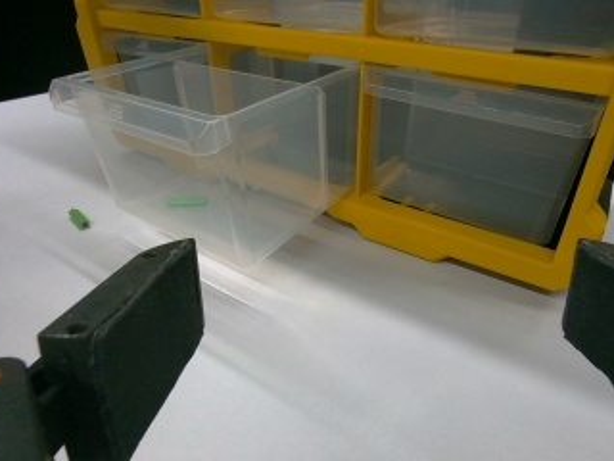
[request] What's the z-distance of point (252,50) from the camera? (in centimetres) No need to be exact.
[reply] Looks like 27 cm.
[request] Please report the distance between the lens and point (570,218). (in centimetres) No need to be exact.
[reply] It's roughly 19 cm from the lens.
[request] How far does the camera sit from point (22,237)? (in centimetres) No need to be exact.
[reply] 29 cm.
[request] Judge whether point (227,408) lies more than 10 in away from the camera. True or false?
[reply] false
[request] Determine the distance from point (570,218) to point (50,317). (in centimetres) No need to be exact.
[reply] The distance is about 26 cm.
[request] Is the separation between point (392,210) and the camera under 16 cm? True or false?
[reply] false
